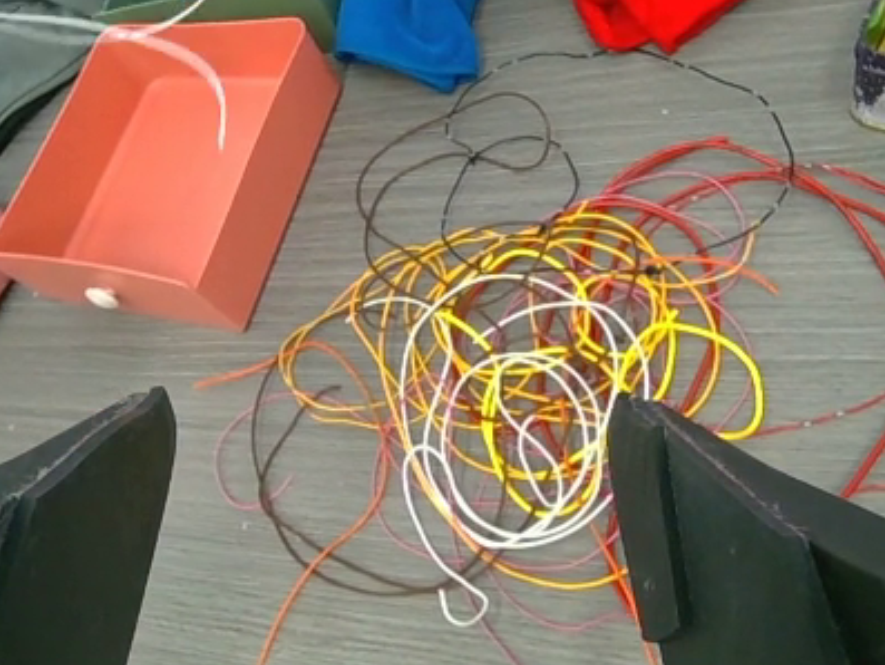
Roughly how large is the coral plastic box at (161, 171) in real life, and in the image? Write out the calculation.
Real span ≈ 20.8 cm
Opposite edges: (108, 307), (220, 22)
Span in the image = √((220 − 108)² + (307 − 22)²) = 306 px
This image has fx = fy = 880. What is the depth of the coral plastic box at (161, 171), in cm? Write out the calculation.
Distance from the camera = focal length × real span ÷ span in the image = 880 × 20.8 ÷ 306 = 59.8 cm
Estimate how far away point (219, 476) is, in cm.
49.9
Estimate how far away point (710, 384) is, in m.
0.415
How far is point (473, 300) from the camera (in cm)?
48.1
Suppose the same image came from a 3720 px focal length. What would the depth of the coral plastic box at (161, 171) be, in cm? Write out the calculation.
Distance from the camera = focal length × real span ÷ span in the image = 3720 × 20.8 ÷ 306 = 252.9 cm
